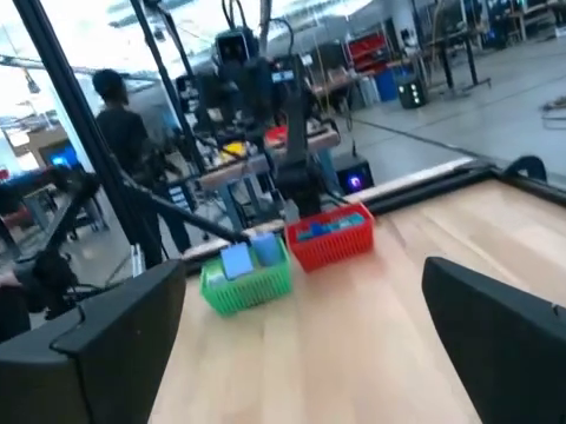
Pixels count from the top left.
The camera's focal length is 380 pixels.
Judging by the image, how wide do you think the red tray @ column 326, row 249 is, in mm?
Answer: ~144 millimeters.
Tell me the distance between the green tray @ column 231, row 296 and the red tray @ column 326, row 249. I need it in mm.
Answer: ~176 millimeters.
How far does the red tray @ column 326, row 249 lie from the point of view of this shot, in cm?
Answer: ~65.0 centimeters.
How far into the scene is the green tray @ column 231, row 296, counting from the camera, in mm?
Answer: ~606 millimeters.
